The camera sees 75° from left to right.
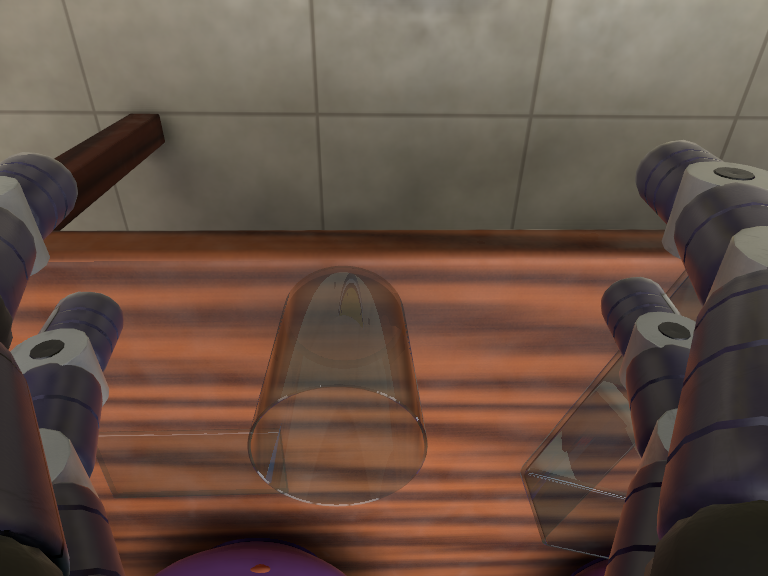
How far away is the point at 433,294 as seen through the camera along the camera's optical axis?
0.380m

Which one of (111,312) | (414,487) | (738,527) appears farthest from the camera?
(414,487)

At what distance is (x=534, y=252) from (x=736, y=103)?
3.290ft

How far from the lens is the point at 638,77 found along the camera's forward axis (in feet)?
3.338

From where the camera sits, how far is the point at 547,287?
38.1 cm

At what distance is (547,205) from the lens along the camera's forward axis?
3.802 feet

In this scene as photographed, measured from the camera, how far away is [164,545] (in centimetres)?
53.6

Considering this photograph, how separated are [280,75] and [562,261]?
2.657ft

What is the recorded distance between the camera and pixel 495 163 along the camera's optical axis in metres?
1.100

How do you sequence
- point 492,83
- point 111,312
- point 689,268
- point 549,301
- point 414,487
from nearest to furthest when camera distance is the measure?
point 689,268 < point 111,312 < point 549,301 < point 414,487 < point 492,83

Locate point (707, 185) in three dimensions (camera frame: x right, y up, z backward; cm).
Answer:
(9.4, 3.0, -14.5)

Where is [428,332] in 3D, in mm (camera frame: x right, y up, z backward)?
(36, -36, -399)

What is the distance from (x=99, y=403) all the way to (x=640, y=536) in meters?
0.168

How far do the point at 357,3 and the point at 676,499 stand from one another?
1029 mm

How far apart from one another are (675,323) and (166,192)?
1.116 m

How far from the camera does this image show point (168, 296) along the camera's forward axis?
1.217ft

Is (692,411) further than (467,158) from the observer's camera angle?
No

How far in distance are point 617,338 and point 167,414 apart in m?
0.379

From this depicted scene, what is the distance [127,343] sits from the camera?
0.392 metres

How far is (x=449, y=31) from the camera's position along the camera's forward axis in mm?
958

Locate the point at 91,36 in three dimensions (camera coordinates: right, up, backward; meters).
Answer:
(-0.552, 0.474, -0.936)

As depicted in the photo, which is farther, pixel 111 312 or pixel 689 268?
pixel 111 312

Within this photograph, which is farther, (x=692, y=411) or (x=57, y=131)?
(x=57, y=131)
